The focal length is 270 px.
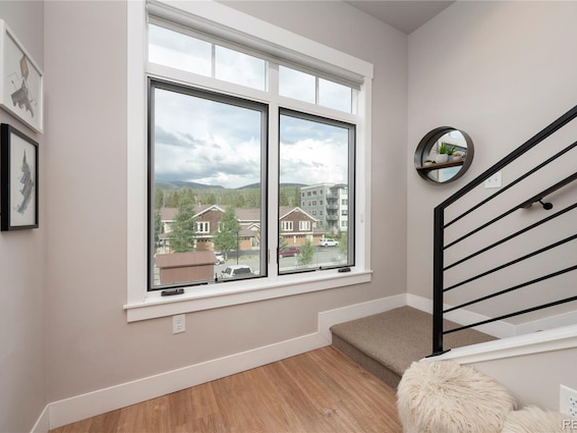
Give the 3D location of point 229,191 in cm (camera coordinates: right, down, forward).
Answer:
(-45, -20, 211)

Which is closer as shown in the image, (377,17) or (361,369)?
(361,369)

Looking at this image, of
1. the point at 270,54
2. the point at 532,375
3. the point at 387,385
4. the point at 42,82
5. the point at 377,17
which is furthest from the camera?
the point at 377,17

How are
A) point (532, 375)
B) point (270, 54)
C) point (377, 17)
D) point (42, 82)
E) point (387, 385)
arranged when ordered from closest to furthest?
point (532, 375), point (42, 82), point (387, 385), point (270, 54), point (377, 17)

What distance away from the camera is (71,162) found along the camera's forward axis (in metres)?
1.58

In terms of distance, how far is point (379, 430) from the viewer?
144cm

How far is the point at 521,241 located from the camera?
1946 mm

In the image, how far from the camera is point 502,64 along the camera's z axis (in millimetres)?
2071

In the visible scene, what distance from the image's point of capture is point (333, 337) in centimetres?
234

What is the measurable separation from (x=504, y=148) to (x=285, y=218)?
1.85m

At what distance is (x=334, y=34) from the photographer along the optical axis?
2.37 m

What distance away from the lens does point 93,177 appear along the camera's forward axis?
1.62m

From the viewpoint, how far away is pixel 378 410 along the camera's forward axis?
5.18 feet

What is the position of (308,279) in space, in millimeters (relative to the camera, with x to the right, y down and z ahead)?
(177, 531, 2271)

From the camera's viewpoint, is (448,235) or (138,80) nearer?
(138,80)

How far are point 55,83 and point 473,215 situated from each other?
3.03 meters

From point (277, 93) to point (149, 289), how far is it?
1.73 m

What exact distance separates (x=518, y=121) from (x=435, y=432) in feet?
7.12

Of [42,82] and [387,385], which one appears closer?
[42,82]

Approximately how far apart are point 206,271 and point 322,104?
1.73m

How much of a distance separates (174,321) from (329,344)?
1.31 meters

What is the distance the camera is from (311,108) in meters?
2.33

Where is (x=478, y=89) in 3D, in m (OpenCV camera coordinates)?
(1.63, -1.09, 2.22)
